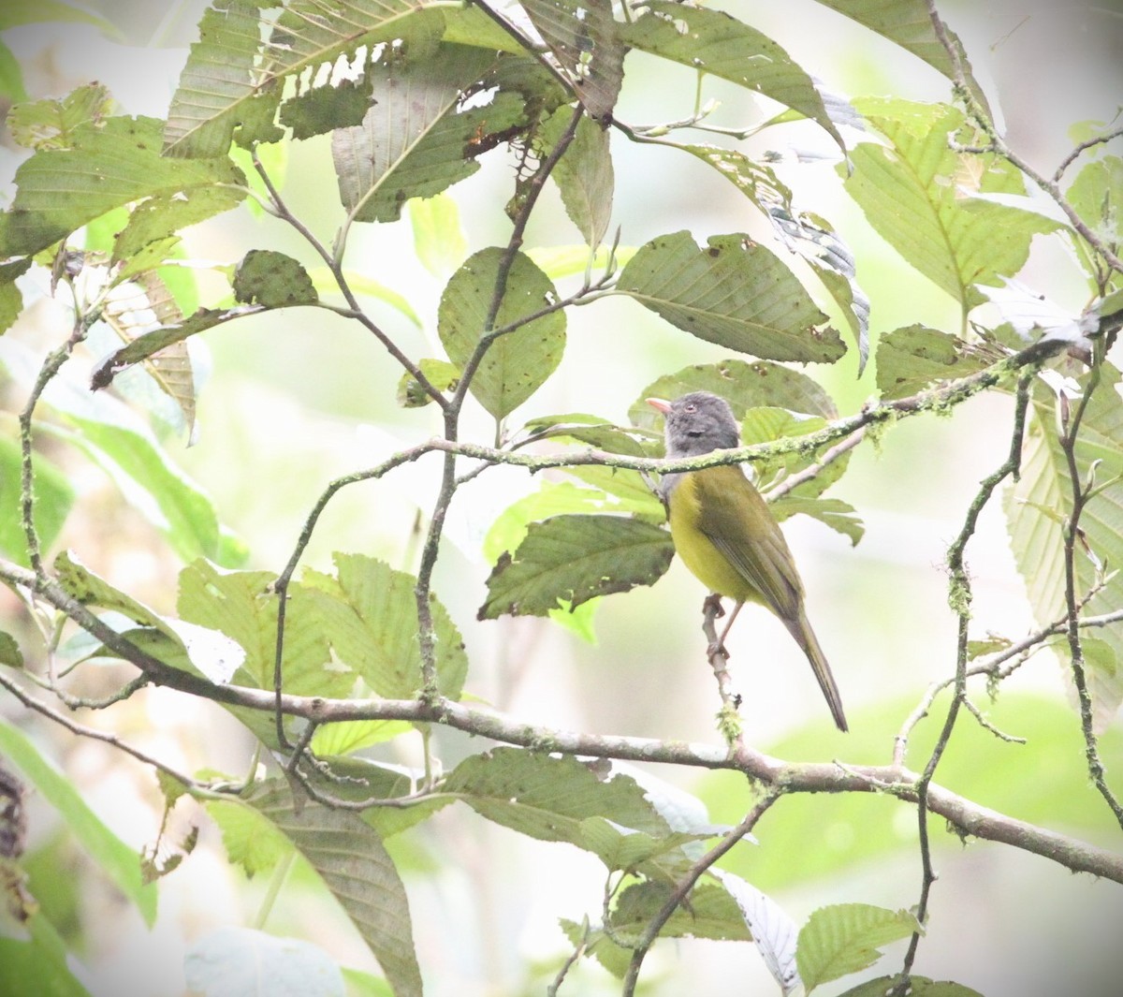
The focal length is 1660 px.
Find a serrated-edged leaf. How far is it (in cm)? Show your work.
Location: (551, 793)
Endpoints: (445, 779), (662, 817)
Apparent span = sqrt((662 - 445)^2 + (817 - 779)^2) = 220 px
Actual span: about 7.3 cm
Distance = focal length * actual span / apparent span = 1660 * 7.3 / 220 = 55.1 cm
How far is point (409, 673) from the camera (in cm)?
57.6
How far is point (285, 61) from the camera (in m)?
0.497
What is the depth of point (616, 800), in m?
0.554
